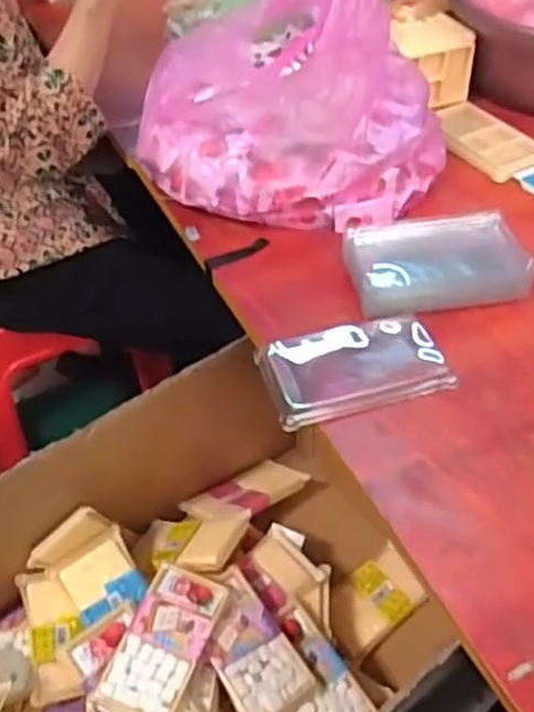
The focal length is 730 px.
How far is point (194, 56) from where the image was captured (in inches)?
28.90

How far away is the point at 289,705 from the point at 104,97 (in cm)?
91.5

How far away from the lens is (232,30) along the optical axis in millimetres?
736

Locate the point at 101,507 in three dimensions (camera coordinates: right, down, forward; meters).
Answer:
(-0.168, 0.153, 0.744)

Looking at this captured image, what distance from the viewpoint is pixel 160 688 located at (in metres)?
0.620

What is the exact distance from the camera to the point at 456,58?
0.816 meters

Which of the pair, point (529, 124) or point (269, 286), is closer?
point (269, 286)

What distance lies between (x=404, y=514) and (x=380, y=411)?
8.7 cm

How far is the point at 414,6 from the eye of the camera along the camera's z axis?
33.19 inches

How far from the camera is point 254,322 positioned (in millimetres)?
604

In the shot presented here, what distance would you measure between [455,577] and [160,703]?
304mm

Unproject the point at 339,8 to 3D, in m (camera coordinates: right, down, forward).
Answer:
(0.056, -0.269, 0.556)

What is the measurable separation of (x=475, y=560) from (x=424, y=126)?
0.421m

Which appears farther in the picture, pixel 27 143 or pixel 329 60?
pixel 27 143

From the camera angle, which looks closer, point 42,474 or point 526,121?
point 42,474

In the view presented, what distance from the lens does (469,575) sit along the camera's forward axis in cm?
44.8

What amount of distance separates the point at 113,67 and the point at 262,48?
441mm

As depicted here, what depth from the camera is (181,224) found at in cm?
70.9

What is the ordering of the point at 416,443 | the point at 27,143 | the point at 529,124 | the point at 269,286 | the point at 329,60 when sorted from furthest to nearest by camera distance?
the point at 529,124
the point at 27,143
the point at 269,286
the point at 329,60
the point at 416,443

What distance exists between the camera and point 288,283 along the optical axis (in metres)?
0.642

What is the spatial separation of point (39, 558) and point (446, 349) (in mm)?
441

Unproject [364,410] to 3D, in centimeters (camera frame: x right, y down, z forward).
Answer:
(7.1, 4.0, 53.5)

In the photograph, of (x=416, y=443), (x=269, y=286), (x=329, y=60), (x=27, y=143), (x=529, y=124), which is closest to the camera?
(x=416, y=443)
